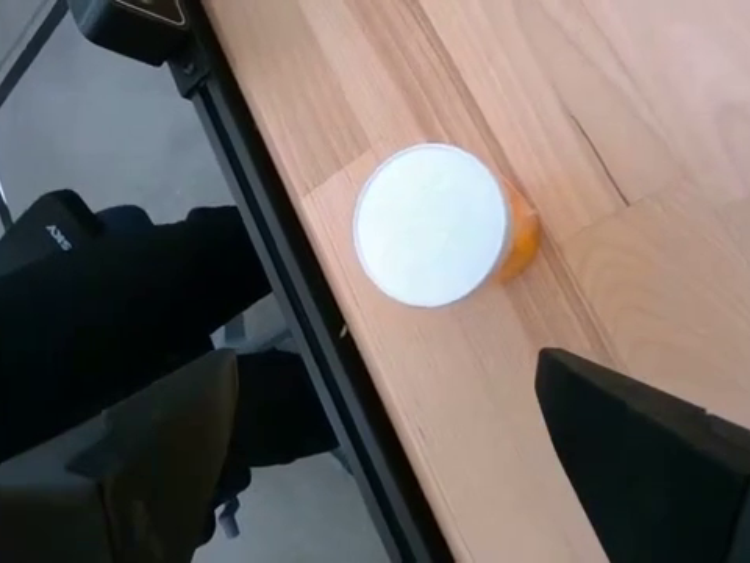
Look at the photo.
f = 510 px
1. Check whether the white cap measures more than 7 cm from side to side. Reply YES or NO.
NO
